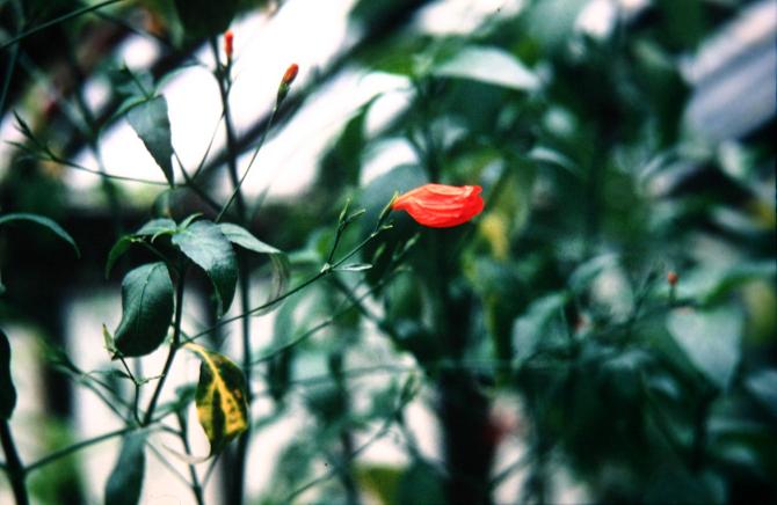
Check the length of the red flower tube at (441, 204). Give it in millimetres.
30
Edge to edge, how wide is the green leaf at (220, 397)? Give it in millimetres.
17
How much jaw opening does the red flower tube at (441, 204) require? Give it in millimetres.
14
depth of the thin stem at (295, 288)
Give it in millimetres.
370
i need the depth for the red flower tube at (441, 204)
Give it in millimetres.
360
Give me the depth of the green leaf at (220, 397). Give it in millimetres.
357
